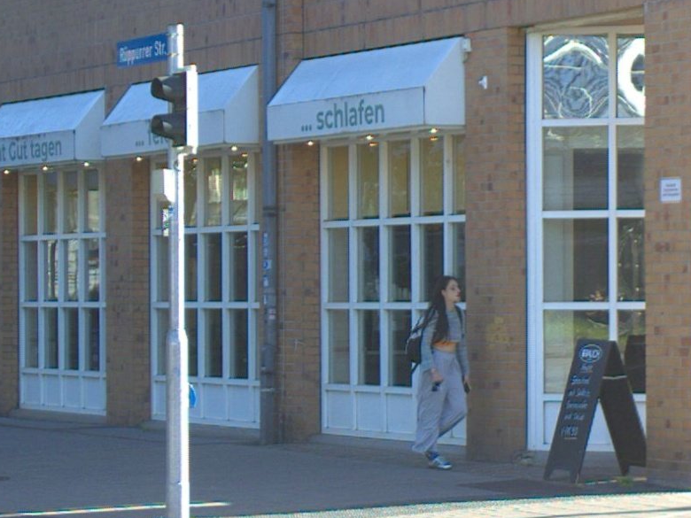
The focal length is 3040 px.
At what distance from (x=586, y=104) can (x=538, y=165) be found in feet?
2.23

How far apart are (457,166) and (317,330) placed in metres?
2.58

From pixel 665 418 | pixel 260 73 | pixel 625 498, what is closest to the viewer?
pixel 625 498

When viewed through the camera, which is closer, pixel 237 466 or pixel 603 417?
pixel 603 417

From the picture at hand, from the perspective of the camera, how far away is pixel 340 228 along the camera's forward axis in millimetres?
29865

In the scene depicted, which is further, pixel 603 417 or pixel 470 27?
pixel 470 27

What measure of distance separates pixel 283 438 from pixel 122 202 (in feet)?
17.4

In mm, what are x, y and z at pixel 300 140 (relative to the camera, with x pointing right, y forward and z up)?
(-434, 29569, 1146)

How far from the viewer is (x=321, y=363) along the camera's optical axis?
97.8ft

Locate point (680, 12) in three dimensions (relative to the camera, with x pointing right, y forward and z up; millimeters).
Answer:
(2677, 24370, 1951)

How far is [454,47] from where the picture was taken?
27.6 m

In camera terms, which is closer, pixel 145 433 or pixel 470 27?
pixel 470 27

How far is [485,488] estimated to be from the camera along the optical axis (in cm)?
2461

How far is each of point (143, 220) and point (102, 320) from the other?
8.05m

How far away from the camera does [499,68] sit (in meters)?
27.0

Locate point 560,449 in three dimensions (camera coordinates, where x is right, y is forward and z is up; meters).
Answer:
(1.87, 26.42, -1.64)

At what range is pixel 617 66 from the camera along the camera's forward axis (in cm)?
2631

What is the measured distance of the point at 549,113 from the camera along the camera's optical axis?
2649 cm

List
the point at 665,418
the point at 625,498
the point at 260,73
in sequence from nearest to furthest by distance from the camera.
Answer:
the point at 625,498, the point at 665,418, the point at 260,73

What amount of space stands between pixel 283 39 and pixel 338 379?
3475 millimetres

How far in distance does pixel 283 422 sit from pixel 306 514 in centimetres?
790

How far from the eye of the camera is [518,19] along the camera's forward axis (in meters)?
26.7

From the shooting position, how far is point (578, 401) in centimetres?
2644
